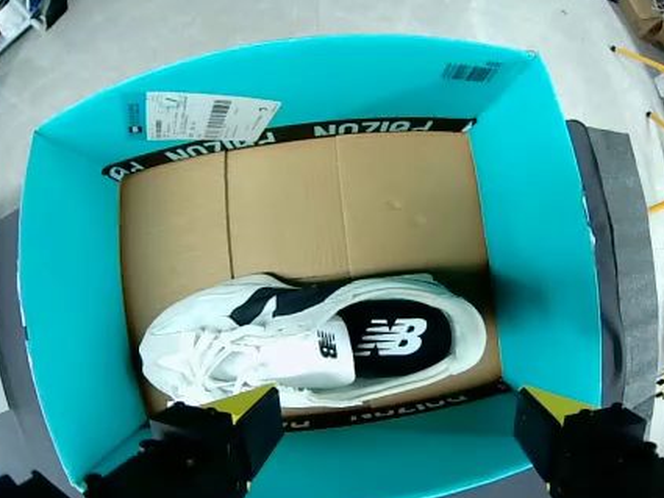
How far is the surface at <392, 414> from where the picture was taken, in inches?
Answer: Around 10.6 in.
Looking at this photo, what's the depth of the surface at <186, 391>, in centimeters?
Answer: Around 23.5 cm.
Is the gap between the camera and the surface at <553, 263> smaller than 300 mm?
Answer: Yes.
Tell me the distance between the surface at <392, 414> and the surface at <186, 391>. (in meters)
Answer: Around 0.185 m.
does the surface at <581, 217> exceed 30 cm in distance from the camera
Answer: No.
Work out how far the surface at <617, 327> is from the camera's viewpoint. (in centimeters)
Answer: Around 29.3 cm.
